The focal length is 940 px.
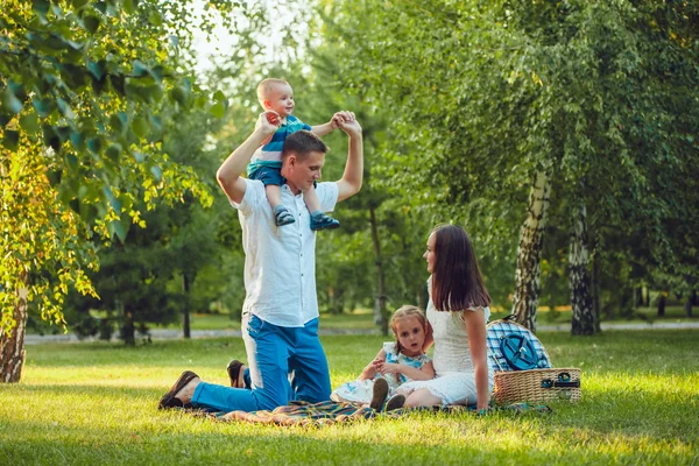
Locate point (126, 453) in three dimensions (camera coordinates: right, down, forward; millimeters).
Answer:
(-1270, 1257, 5332)

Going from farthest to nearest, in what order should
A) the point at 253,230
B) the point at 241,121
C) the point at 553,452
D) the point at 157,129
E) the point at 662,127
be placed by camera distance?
the point at 241,121 > the point at 662,127 > the point at 253,230 > the point at 553,452 > the point at 157,129

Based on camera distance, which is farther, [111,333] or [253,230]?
[111,333]

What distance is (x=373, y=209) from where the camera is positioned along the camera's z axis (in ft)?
81.3

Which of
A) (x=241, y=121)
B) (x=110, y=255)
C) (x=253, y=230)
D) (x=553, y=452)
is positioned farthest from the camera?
(x=241, y=121)

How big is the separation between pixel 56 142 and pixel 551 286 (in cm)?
2713

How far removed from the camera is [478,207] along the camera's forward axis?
56.7 feet

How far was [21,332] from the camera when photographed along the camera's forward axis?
37.7 feet

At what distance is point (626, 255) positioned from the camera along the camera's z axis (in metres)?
23.0

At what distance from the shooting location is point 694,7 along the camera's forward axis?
14.4m

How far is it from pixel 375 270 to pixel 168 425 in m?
24.9

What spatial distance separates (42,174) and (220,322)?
37703 millimetres

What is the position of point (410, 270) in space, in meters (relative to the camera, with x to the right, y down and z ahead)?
(1.79, 1.11, 27.44)

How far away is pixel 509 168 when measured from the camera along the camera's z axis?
16.2 meters

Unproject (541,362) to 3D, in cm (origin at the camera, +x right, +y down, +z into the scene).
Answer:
(161, 109, 786)

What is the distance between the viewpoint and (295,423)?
6.17m

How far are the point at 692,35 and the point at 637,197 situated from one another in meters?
3.42

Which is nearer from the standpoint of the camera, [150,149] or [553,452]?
[553,452]

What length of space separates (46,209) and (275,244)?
3.46m

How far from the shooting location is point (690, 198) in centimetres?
1639

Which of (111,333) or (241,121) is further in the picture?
(241,121)

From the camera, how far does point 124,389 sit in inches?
395

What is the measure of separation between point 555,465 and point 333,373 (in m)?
7.23
